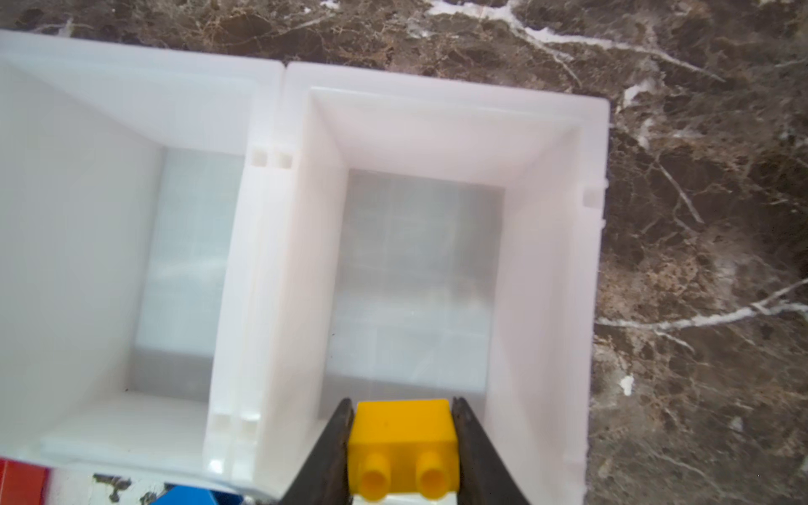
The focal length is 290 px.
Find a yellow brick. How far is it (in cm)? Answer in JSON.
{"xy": [404, 437], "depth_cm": 7.2}
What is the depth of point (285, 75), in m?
0.10
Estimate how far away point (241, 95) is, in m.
0.12
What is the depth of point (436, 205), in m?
0.18
